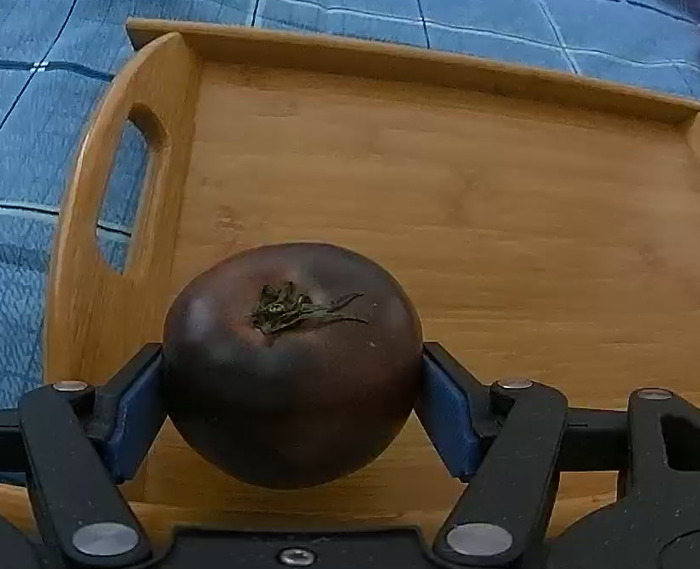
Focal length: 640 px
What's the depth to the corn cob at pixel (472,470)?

This image doesn't seem to have a corn cob in it.

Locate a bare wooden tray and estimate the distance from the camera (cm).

(471,192), 28.1 cm

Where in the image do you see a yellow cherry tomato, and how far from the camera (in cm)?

I don't see the yellow cherry tomato anywhere in the frame.

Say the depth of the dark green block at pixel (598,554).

I don't see any dark green block in this image.

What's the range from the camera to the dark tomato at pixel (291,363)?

about 12.5 cm

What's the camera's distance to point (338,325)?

about 13.2 cm

